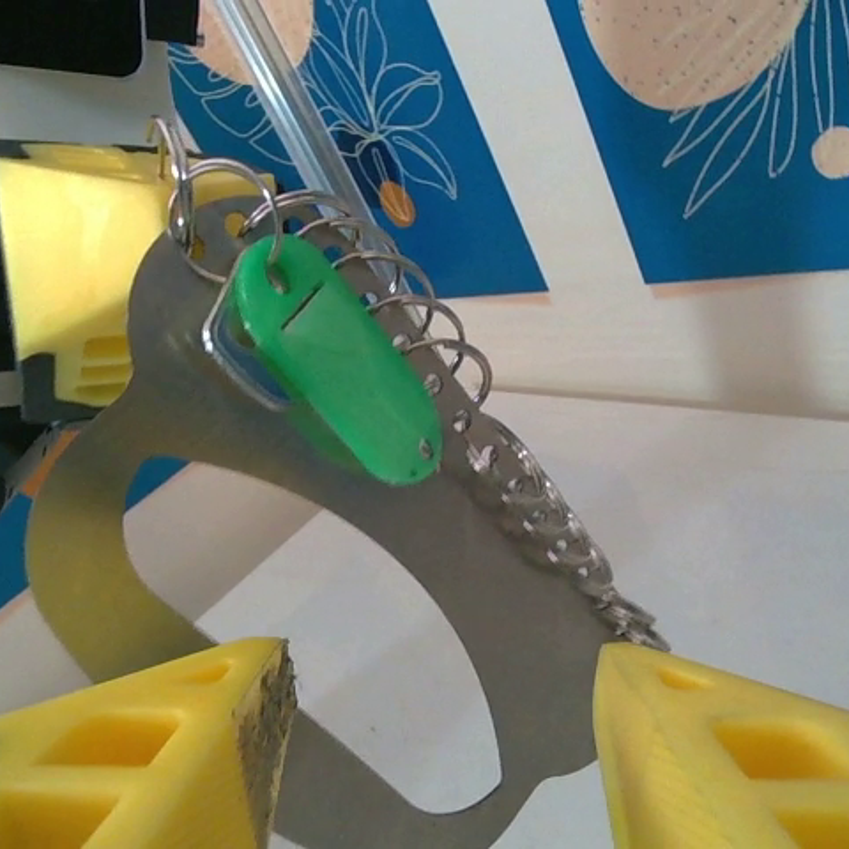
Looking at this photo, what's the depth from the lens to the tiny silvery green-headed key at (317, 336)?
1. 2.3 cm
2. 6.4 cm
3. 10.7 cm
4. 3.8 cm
3.
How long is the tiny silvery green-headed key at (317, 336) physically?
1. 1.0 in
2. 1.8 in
2.
